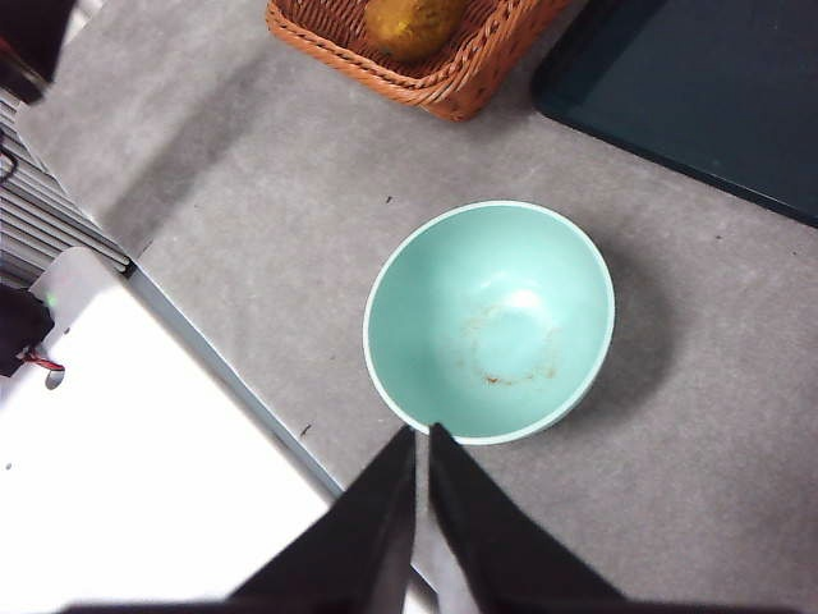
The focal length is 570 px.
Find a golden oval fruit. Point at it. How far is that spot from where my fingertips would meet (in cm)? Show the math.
Where the fingertips would meet: pixel (423, 443), depth ≈ 12.3 cm
Golden oval fruit: pixel (413, 22), depth ≈ 37.1 cm
Forward = object depth - fingertip depth = 37.1 - 12.3 = 24.8 cm
Right of the fingertips ≈ -0.5 cm
Down from the fingertips ≈ -21.1 cm
Distance = √(forward² + right² + down²) = √(24.8² + (-0.5)² + (-21.1)²) = 32.6 cm
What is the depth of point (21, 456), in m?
0.42
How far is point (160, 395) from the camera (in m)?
0.39
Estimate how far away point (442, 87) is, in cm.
32.2
